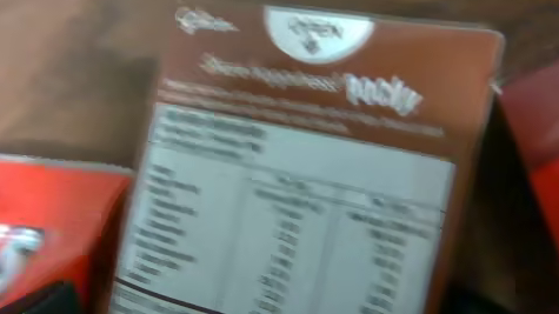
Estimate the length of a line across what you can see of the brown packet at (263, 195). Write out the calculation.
True size ≈ 7.3 cm
Opposite edges: (139, 169), (454, 237)
Size in the image = sqrt((454 - 139)^2 + (237 - 169)^2) = 322 px
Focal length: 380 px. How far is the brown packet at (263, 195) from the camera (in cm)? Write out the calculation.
Depth = focal length * true size / size in the image = 380 * 7.3 / 322 = 8.6 cm
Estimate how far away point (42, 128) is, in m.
0.14
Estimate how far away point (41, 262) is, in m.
0.10
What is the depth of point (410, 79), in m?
0.08
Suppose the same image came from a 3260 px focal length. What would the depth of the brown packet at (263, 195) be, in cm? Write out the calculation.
Depth = focal length * true size / size in the image = 3260 * 7.3 / 322 = 73.9 cm
